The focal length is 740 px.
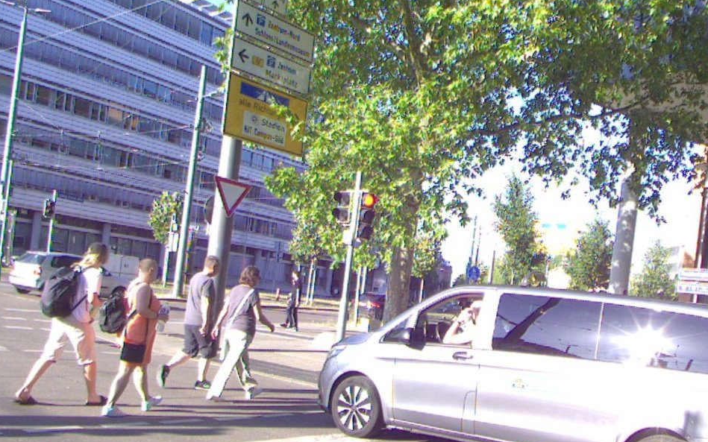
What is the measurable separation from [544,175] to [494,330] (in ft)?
37.9

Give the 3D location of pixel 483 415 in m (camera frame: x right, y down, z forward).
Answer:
(1.28, 1.86, 7.08)

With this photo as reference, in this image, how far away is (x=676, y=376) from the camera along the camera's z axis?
6.04 metres

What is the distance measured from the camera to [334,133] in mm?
15072

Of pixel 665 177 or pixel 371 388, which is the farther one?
pixel 665 177

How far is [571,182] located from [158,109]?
5921 centimetres

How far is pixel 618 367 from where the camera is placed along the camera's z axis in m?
6.32

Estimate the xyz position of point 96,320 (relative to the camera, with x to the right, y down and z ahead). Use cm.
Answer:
(-260, 100, 786)

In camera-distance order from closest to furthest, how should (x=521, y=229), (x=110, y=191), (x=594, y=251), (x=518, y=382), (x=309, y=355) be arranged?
(x=518, y=382) → (x=309, y=355) → (x=521, y=229) → (x=594, y=251) → (x=110, y=191)

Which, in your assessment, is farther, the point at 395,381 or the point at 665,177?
the point at 665,177

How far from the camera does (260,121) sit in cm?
1563

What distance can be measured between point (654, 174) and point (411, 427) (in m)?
14.2

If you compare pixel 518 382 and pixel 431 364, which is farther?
pixel 431 364

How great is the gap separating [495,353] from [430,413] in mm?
974

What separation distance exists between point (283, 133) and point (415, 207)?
364 centimetres

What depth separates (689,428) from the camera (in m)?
5.88

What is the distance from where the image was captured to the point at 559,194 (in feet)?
57.2

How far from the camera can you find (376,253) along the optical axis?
1609 cm

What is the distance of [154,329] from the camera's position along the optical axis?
8.01 metres

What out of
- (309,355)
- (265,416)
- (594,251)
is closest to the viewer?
(265,416)

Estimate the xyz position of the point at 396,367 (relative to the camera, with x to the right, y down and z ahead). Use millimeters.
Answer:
(463, 1525, 7863)

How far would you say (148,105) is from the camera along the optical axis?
70.4 m

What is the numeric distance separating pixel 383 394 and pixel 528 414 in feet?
5.66
